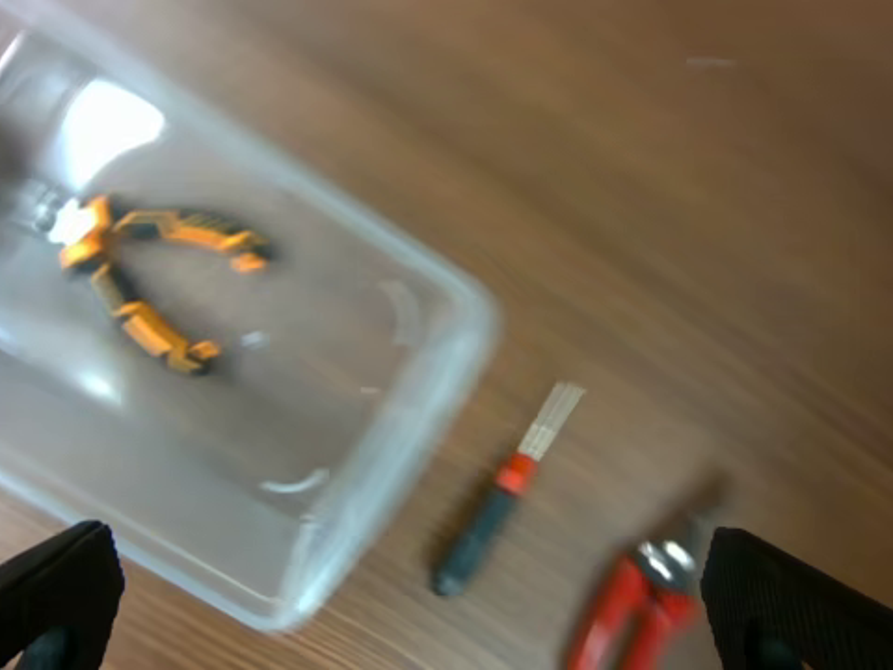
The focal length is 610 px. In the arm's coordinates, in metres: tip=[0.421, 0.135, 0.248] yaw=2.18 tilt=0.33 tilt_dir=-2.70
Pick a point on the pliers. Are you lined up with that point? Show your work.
Pliers: at (648, 596)
Spot straight below the gripper: (390, 347)
Error right in the picture ≈ 0.158 m
Error up in the picture ≈ -0.153 m
Picture right, in the arm's axes = (cos(yaw), sin(yaw)) = (cos(2.18), sin(2.18)) = (-0.572, 0.820)
Picture up, in the arm's axes = (-sin(yaw), cos(yaw)) = (-0.820, -0.572)
Move = error right × picture right + error up × picture up = 0.158 × (-0.572, 0.820) + (-0.153) × (-0.820, -0.572) = (0.035, 0.217) m
Goal = tip + move = (0.421, 0.135) + (0.035, 0.217) = (0.456, 0.352) m
Distance to move = √(0.035² + 0.217²) = 0.220 m
Lined up (within 0.02 m)? 0.220 ≥ 0.02, so no
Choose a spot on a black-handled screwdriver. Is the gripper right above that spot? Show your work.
Black-handled screwdriver: at (458, 566)
Spot straight below the gripper: (390, 347)
Error right in the picture ≈ 0.040 m
Error up in the picture ≈ -0.128 m
Picture right, in the arm's axes = (cos(yaw), sin(yaw)) = (cos(2.18), sin(2.18)) = (-0.572, 0.820)
Picture up, in the arm's axes = (-sin(yaw), cos(yaw)) = (-0.820, -0.572)
Move = error right × picture right + error up × picture up = 0.040 × (-0.572, 0.820) + (-0.128) × (-0.820, -0.572) = (0.082, 0.106) m
Goal = tip + move = (0.421, 0.135) + (0.082, 0.106) = (0.503, 0.241) m
Distance to move = √(0.082² + 0.106²) = 0.134 m
Lined up (within 0.02 m)? 0.134 ≥ 0.02, so no
